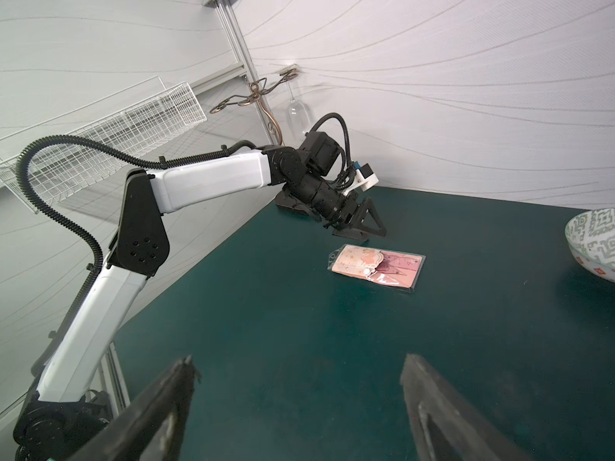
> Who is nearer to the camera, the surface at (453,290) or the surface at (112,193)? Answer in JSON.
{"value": "surface at (453,290)"}
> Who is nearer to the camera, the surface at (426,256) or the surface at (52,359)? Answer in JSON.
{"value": "surface at (52,359)"}
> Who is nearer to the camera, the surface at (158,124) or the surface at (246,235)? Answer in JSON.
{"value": "surface at (158,124)"}
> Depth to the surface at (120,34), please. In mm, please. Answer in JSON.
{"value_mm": 573}
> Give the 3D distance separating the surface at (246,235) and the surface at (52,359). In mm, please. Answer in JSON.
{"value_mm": 523}
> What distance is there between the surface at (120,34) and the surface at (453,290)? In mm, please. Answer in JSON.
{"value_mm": 869}
